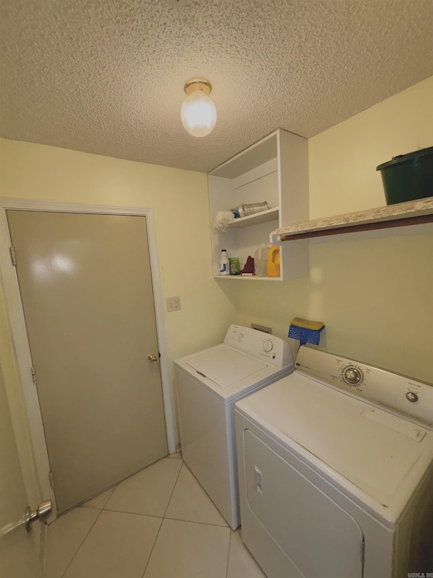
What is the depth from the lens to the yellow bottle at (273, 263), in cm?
157.8
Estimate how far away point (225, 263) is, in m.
1.995
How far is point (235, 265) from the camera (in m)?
2.025
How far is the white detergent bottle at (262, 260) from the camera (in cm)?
176.4
